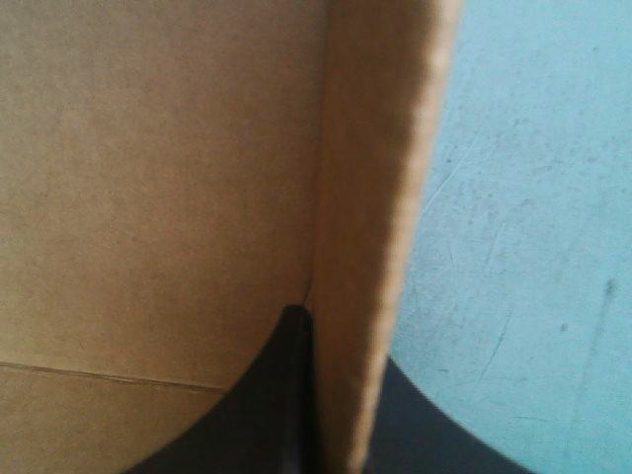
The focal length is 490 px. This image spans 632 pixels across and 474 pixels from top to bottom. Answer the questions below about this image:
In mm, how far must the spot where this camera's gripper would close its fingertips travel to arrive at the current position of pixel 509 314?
197

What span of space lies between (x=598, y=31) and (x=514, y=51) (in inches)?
2.22

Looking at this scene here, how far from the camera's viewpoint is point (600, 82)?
30.1cm

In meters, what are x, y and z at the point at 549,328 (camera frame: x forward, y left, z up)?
(0.284, -0.135, -0.066)

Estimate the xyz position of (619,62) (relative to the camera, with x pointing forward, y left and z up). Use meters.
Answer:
(0.304, -0.188, 0.094)

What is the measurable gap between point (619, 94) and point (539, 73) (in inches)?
2.02

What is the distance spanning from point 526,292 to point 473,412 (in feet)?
0.244

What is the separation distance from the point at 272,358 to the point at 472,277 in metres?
0.217

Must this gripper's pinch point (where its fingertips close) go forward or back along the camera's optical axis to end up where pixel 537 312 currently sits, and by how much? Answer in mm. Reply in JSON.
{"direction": "forward", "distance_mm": 162}

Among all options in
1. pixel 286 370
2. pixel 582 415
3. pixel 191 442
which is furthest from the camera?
pixel 582 415

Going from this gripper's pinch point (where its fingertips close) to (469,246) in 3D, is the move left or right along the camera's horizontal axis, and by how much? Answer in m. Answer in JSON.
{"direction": "right", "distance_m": 0.089}

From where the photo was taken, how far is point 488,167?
291 mm

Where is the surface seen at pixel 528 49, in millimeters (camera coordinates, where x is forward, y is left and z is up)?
(301, -131, 101)

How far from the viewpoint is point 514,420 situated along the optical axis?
278 millimetres

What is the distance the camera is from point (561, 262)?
0.288 meters

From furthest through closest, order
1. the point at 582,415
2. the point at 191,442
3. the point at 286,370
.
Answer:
1. the point at 582,415
2. the point at 286,370
3. the point at 191,442

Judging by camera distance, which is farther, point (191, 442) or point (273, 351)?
point (273, 351)

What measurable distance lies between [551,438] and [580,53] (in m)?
0.229

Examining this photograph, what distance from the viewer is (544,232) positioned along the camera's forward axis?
0.289 m

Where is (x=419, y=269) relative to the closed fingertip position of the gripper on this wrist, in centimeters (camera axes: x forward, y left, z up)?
(16.0, -5.9, 0.0)

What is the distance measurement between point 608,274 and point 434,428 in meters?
0.267

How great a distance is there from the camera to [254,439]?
0.067 metres

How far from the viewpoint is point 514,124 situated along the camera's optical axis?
0.968ft

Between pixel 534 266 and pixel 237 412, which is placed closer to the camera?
pixel 237 412

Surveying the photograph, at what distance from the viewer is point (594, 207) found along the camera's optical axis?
0.960ft

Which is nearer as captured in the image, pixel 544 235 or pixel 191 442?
pixel 191 442

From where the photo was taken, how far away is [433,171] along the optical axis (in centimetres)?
28.9
